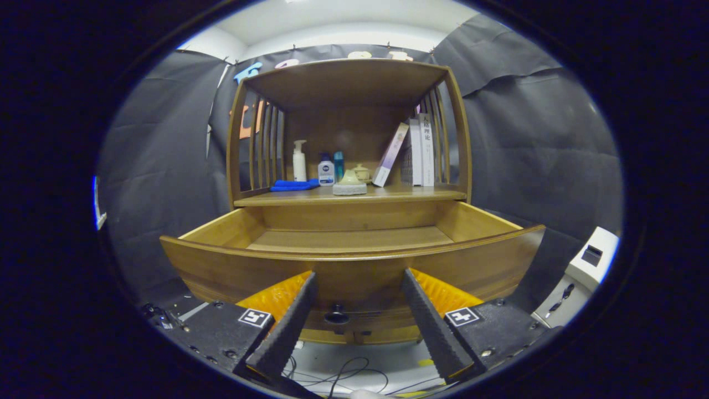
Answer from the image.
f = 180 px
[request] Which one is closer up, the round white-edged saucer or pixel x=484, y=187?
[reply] I can't find the round white-edged saucer in this picture.
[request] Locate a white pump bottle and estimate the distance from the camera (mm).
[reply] x=299, y=160, 587 mm
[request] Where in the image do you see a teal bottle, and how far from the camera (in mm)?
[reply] x=338, y=164, 633 mm
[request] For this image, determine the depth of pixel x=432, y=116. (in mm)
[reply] Roughly 450 mm.
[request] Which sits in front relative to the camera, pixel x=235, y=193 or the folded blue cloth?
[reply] Pixel x=235, y=193.
